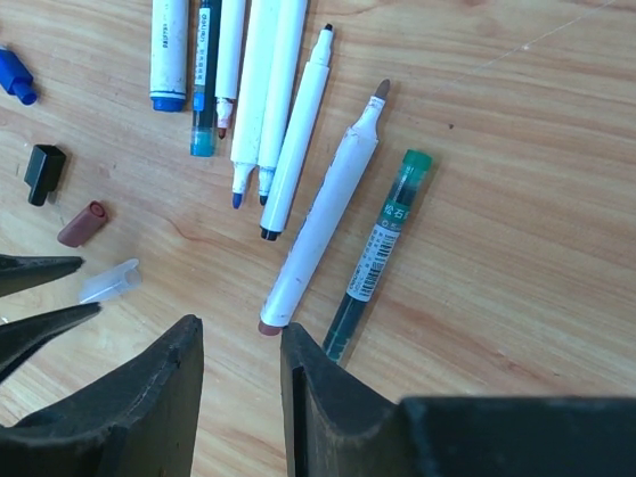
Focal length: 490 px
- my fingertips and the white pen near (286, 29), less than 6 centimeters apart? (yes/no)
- no
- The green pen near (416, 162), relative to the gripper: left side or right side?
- right
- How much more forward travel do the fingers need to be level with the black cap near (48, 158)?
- around 5.0 inches
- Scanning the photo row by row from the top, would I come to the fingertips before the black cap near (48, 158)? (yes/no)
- no
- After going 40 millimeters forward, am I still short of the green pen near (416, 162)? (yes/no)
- yes
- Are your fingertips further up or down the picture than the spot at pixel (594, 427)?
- up
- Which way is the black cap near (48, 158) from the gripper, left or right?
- left
